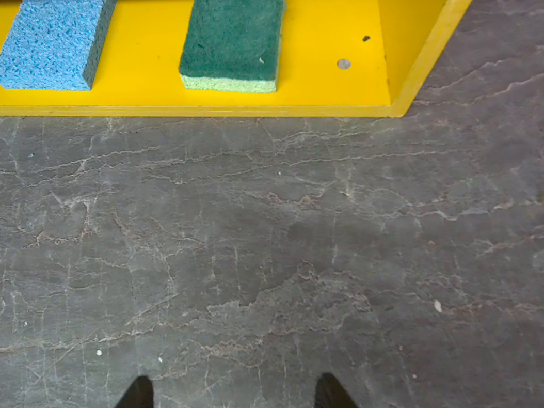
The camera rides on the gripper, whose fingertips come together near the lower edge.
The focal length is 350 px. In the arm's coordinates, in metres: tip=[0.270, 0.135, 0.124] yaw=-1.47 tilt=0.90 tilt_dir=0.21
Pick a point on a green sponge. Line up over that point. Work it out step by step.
Green sponge: at (229, 59)
Spot straight below the gripper: (251, 381)
Offset right in the picture ≈ -0.008 m
Offset up in the picture ≈ 0.193 m
Picture right, in the arm's axes = (cos(yaw), sin(yaw)) = (cos(-1.47), sin(-1.47)) = (0.101, -0.995)
Picture up, in the arm's axes = (-sin(yaw), cos(yaw)) = (0.995, 0.101)
Move = offset right × picture right + offset up × picture up = -0.008 × (0.101, -0.995) + 0.193 × (0.995, 0.101) = (0.191, 0.027) m
New position = tip + move = (0.270, 0.135) + (0.191, 0.027) = (0.461, 0.162) m
Length of the move = √(0.191² + 0.027²) = 0.193 m
Lined up to begin with (within 0.02 m)? 0.193 ≥ 0.02, so no
